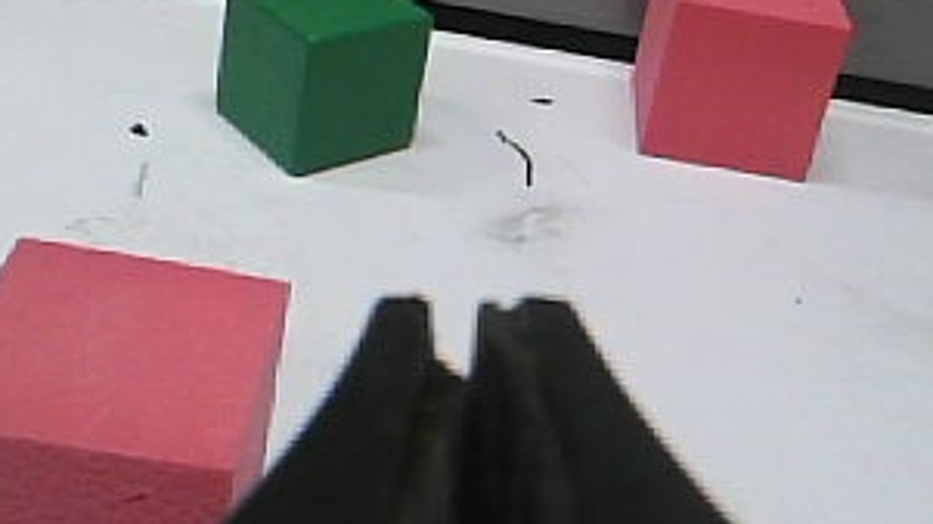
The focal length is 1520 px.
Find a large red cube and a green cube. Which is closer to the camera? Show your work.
Large red cube: pixel (91, 423), depth ≈ 27.4 cm
Green cube: pixel (323, 51), depth ≈ 45.6 cm
Comparison: 27.4 < 45.6
Closer: large red cube
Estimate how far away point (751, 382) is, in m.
0.42
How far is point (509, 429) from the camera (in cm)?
10.5
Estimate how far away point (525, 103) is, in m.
0.54
